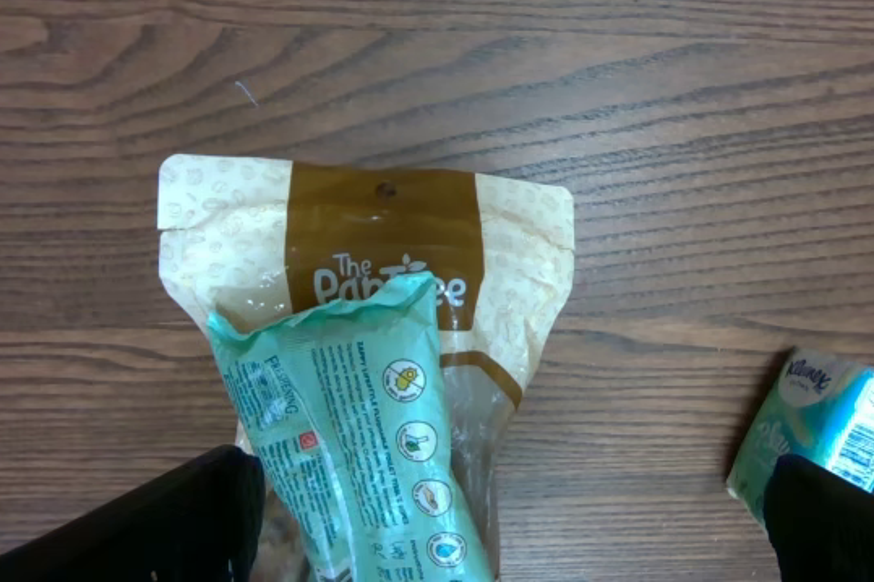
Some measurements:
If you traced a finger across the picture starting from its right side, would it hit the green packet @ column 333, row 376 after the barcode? Yes
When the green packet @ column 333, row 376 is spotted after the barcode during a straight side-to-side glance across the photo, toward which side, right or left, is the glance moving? Left
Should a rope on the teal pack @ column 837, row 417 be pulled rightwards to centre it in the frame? No
